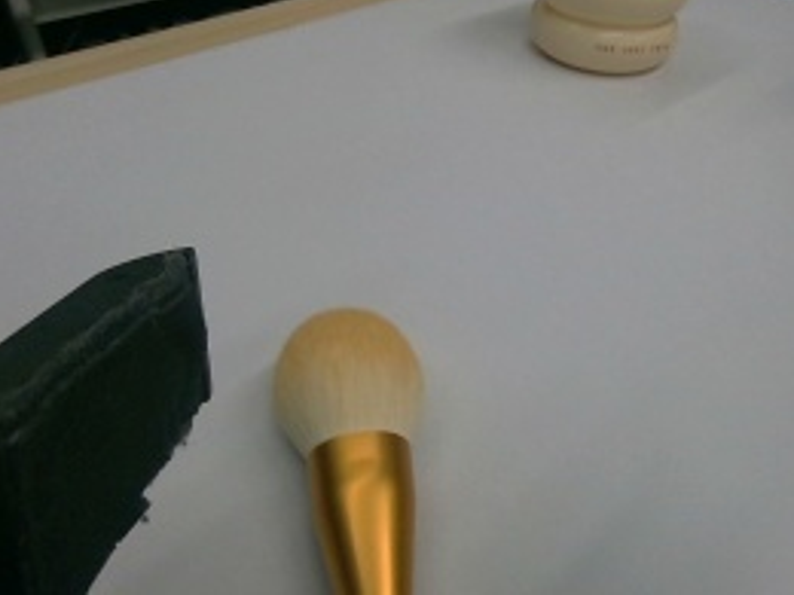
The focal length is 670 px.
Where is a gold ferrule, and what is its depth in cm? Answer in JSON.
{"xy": [358, 465], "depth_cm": 18.1}
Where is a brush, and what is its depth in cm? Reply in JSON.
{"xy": [346, 385], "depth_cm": 19.4}
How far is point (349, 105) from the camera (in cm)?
38.4
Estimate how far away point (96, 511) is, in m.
0.065
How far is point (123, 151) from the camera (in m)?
0.331
